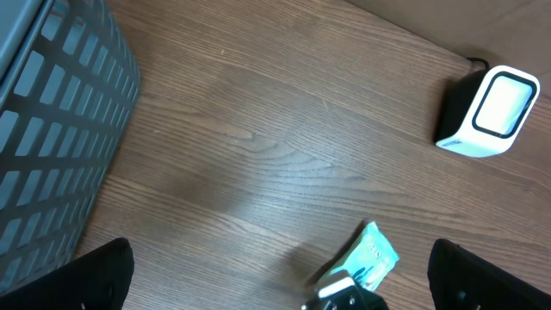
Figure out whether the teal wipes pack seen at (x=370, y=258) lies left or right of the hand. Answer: Right.
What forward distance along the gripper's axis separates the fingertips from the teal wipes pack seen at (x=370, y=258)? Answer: Approx. 22.0 centimeters.
